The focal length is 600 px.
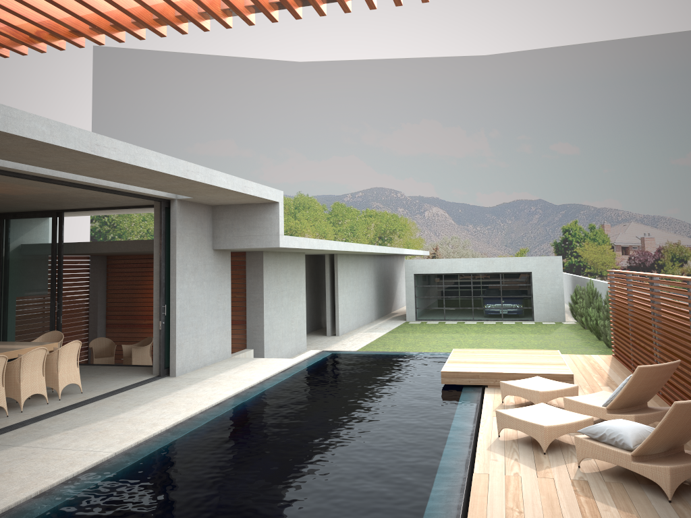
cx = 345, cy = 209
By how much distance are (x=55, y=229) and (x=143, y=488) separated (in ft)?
28.6

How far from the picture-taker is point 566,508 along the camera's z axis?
479cm

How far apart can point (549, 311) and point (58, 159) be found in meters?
22.7

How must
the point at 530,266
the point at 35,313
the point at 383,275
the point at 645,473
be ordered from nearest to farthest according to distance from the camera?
1. the point at 645,473
2. the point at 35,313
3. the point at 530,266
4. the point at 383,275

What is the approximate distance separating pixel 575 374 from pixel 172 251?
7511 mm

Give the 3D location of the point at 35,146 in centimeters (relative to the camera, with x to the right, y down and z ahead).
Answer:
(-320, -64, 615)

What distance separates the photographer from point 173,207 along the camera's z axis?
11.2 metres

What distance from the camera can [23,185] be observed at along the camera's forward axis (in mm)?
8978

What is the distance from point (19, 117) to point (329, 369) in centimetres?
741

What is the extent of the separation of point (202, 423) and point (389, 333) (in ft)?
49.8

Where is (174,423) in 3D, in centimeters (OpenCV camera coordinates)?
(-220, 276, 767)

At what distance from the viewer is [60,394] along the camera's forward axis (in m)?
9.05

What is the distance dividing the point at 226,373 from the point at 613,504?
771 centimetres

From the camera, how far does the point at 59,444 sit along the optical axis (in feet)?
22.5

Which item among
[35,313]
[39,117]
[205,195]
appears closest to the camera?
[39,117]

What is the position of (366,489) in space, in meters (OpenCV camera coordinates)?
(0.18, 2.49, 5.30)

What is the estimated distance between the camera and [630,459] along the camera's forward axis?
17.0 feet

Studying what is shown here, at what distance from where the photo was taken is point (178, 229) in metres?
11.2

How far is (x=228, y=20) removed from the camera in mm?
2671

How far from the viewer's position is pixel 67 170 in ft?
25.1

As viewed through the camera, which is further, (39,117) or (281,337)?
(281,337)

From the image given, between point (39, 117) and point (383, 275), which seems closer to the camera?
point (39, 117)

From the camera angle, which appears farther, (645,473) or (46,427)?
(46,427)
